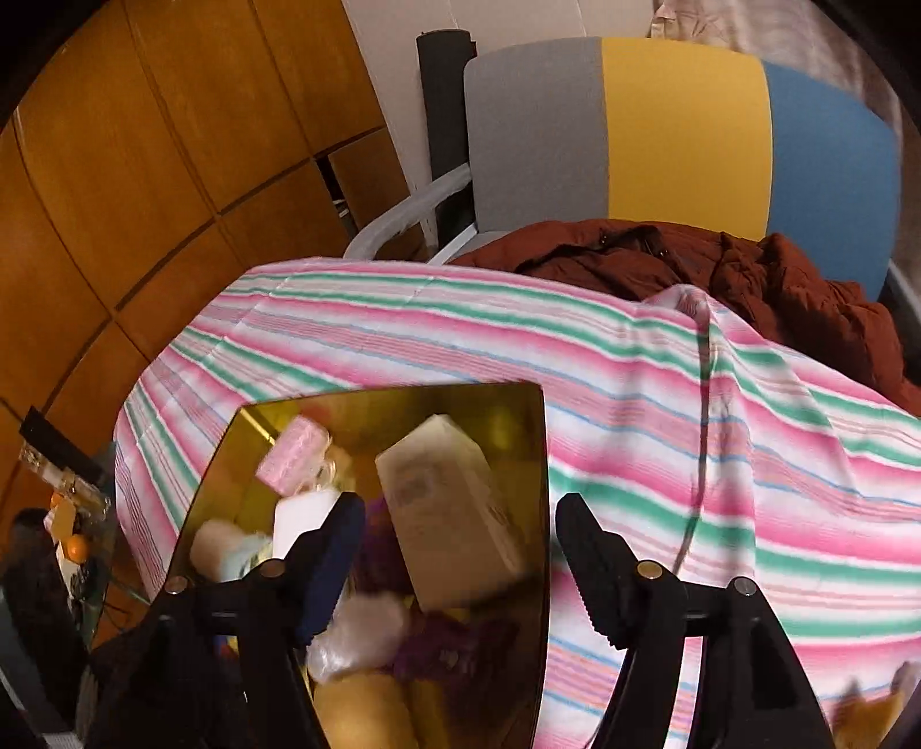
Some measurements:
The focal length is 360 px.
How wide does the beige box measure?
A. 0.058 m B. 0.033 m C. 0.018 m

A.

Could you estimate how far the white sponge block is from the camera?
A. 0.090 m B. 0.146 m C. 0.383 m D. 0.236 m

D.

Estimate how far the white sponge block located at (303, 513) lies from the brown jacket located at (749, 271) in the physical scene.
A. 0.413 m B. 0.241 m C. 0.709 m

C.

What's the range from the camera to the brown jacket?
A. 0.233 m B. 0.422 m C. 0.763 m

B.

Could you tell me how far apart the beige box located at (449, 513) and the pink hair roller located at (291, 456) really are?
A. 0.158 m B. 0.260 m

A.

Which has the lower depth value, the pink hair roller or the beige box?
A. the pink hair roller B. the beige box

B.

